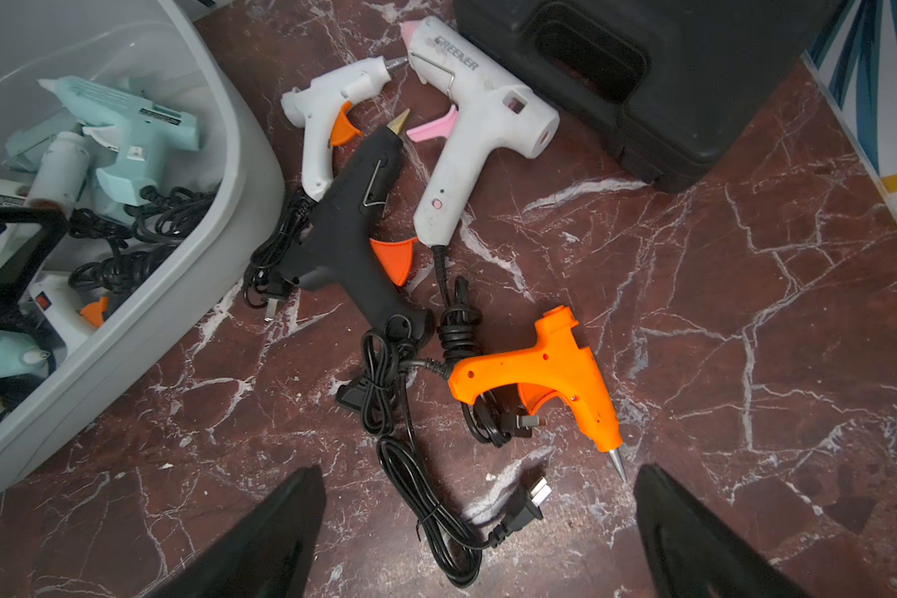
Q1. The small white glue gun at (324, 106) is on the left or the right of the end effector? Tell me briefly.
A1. Left.

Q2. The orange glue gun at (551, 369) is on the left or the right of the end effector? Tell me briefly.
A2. Right.

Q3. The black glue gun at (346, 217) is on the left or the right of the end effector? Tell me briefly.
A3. Left.

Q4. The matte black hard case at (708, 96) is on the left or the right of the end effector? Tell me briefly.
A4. Right.

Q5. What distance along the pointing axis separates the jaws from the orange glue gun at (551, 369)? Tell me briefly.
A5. Roughly 13.6 cm.

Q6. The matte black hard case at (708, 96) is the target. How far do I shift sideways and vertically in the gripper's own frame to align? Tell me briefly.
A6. Move 14.8 cm right and 9.4 cm up.

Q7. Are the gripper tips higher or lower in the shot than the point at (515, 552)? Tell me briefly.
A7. In the shot, the gripper tips appear higher than the point at (515, 552).

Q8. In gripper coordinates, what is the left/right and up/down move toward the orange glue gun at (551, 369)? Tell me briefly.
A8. The gripper should go 5.3 cm right and 7.1 cm down.

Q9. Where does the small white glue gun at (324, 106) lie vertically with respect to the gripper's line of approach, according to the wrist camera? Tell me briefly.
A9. A correction of 8.9 cm up.

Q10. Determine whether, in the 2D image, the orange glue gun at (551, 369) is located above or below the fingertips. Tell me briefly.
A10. In the 2D image, the orange glue gun at (551, 369) is above the fingertips.

